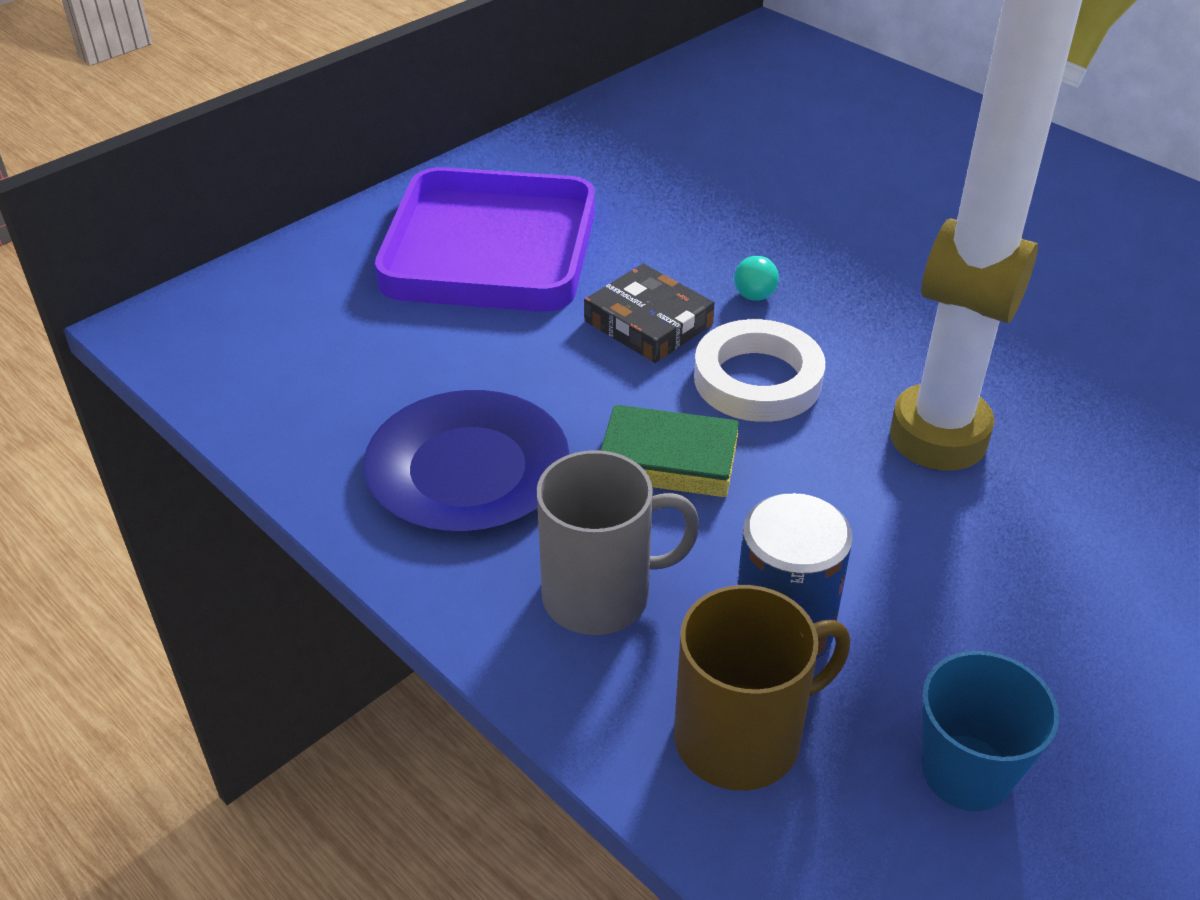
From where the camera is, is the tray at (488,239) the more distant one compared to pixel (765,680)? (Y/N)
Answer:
Y.
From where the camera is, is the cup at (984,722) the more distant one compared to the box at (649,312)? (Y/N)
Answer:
N.
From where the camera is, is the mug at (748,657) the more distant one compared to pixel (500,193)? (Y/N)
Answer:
N.
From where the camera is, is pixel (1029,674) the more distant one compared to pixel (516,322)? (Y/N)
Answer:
N.
